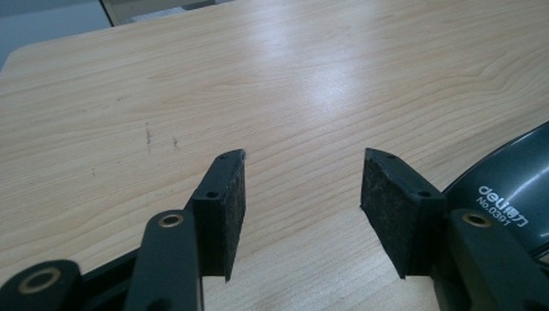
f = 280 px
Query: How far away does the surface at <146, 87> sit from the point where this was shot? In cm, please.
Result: about 29.3 cm
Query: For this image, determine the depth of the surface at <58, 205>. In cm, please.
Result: about 19.6 cm
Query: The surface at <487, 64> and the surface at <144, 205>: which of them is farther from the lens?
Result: the surface at <487, 64>
